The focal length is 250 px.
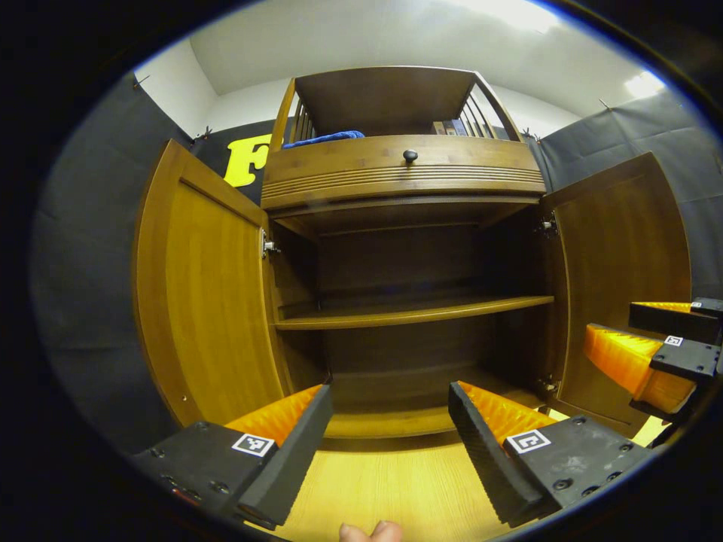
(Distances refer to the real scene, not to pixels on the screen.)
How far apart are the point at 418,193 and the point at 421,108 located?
611mm

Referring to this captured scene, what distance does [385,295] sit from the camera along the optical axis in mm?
796

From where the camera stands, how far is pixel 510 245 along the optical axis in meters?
0.55

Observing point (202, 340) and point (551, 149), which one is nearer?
point (202, 340)

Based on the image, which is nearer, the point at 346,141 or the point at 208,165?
the point at 346,141

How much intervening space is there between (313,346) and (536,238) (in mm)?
665

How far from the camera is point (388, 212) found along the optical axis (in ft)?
1.62

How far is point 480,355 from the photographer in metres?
0.76

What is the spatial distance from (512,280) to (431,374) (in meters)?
0.45

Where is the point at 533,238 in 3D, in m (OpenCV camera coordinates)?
(0.373, -0.084, 0.425)

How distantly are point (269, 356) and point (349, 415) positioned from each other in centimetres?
30.4

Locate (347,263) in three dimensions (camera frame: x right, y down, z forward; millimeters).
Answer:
(-48, -27, 811)

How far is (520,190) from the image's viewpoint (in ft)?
1.23

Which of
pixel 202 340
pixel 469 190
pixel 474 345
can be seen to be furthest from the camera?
pixel 474 345

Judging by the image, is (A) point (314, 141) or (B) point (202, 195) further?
(A) point (314, 141)

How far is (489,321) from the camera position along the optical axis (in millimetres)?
754

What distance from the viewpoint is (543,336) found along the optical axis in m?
0.40

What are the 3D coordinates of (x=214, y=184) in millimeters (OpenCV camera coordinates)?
(-174, -113, 226)

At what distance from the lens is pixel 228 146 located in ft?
2.99

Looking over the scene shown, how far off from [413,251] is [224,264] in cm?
63.6

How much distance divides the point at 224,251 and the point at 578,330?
22.33 inches

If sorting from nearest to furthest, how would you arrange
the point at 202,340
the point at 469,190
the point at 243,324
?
the point at 202,340
the point at 243,324
the point at 469,190

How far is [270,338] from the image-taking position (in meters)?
0.39
